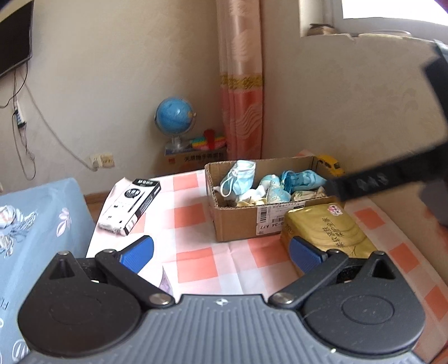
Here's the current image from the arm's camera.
- estimated depth of the checked tabletop @ (x=196, y=263): 29 centimetres.
- distance from camera to the cardboard box @ (x=238, y=221): 29 centimetres.
- depth of the black-and-white carton @ (x=131, y=207): 37 centimetres.
- closest to lens, the gold packet @ (x=325, y=230) or point (x=67, y=56): The gold packet @ (x=325, y=230).
